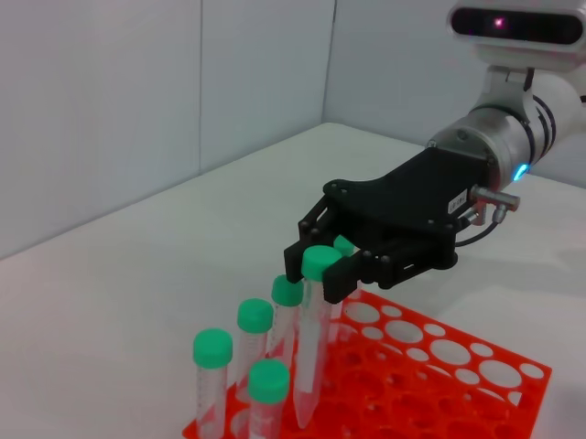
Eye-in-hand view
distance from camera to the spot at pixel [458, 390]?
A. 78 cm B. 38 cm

B. 38 cm

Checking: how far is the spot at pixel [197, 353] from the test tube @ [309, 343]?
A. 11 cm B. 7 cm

B. 7 cm

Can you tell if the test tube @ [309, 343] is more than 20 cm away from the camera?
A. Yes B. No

A. Yes

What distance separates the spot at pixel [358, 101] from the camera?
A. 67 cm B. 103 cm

B. 103 cm

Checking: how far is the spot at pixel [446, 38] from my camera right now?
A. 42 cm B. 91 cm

B. 91 cm

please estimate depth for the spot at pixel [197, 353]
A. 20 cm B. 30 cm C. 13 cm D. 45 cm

B. 30 cm

